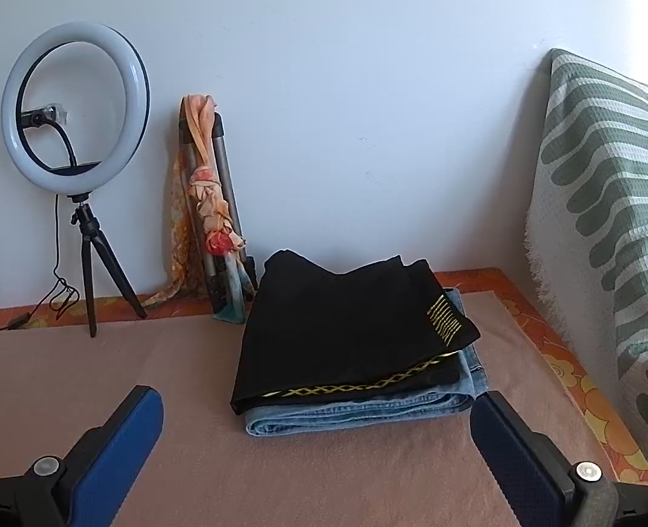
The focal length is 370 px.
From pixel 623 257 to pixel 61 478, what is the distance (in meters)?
0.585

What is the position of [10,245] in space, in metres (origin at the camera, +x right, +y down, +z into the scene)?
(-0.636, -0.045, 0.561)

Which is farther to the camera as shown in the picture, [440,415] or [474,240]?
[474,240]

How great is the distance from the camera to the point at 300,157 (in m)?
0.554

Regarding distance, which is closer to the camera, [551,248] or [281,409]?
[281,409]

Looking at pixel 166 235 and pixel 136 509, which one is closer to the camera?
pixel 136 509

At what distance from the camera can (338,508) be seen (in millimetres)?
281

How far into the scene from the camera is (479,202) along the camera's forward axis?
1.995ft

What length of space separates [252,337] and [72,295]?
0.458m

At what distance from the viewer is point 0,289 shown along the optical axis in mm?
601

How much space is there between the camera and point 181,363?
46.3 cm

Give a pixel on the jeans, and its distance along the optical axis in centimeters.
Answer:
(359, 407), 35.1 centimeters

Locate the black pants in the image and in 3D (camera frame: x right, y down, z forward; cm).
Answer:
[346,332], at (2.6, 8.0, 42.5)

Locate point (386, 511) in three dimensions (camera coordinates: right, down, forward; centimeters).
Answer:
(5.7, 21.8, 27.4)

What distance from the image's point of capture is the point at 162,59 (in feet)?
1.508

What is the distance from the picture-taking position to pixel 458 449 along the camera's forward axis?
0.328m

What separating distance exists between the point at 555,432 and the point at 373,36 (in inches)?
22.39

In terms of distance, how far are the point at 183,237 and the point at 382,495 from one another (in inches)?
17.80

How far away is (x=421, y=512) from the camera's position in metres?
0.270
